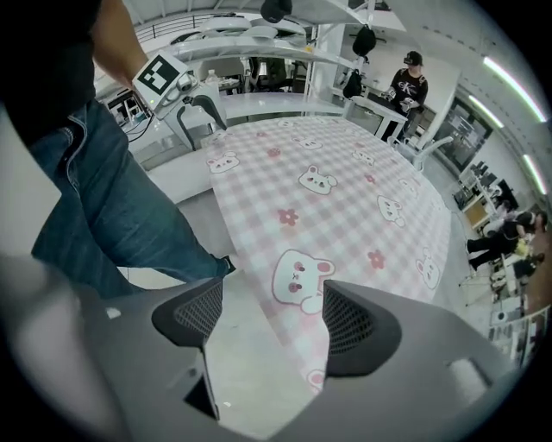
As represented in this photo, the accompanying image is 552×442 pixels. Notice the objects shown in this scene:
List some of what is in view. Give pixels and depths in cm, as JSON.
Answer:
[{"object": "tablecloth", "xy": [345, 208], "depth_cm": 23.0}]

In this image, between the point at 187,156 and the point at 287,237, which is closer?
the point at 287,237

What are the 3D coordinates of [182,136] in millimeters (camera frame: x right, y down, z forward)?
(-182, -154, 193)

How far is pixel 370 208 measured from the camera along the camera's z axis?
0.769 ft

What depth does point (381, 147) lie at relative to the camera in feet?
1.335

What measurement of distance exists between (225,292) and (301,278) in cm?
71.4

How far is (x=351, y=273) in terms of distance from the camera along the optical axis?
0.166 meters

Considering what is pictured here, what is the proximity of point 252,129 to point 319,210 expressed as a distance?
0.356 metres

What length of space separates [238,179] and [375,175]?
353 millimetres

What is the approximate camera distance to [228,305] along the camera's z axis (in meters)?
0.635

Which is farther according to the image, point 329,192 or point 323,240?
point 329,192

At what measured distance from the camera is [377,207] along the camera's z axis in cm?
23.7

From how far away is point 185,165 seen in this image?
1.024 meters

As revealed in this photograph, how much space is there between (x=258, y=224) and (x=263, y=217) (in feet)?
0.048

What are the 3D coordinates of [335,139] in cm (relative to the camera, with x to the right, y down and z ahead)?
(19.9, -26.5, 38.4)

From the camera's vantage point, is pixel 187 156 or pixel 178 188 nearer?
pixel 178 188

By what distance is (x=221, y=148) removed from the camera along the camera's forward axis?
0.311 m

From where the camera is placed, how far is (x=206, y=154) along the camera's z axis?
0.970 feet
